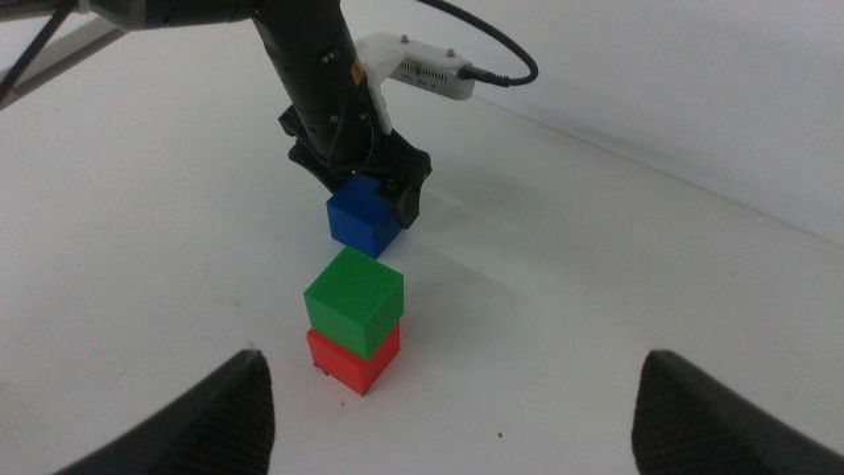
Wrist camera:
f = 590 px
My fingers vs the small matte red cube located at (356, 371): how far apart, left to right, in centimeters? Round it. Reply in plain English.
Maybe 5 centimeters to the left.

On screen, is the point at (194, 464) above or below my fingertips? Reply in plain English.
The point at (194, 464) appears below the fingertips in the shot.

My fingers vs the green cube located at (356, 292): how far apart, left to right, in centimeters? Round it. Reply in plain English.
Maybe 5 centimeters to the left.

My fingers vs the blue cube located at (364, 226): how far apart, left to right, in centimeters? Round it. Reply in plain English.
Maybe 6 centimeters to the left.

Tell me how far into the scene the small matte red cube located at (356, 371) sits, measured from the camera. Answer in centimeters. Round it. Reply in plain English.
I'd estimate 43 centimeters.

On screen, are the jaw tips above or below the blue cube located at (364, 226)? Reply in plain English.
The jaw tips appear below the blue cube located at (364, 226) in the camera image.

